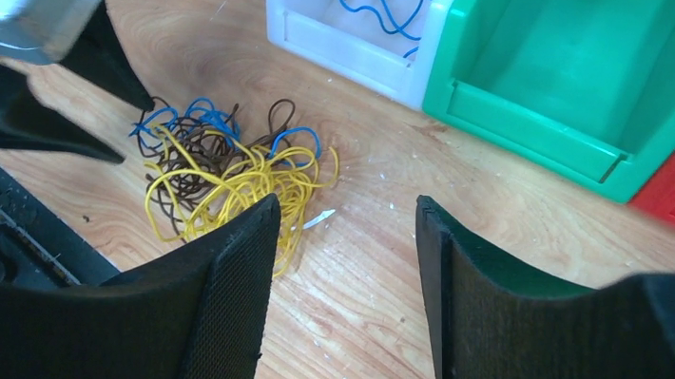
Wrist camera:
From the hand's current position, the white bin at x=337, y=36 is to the left.
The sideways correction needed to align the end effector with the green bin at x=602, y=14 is 15.9 cm right.
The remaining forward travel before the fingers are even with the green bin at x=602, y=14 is 15.6 cm.
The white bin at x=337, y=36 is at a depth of 25.5 cm.
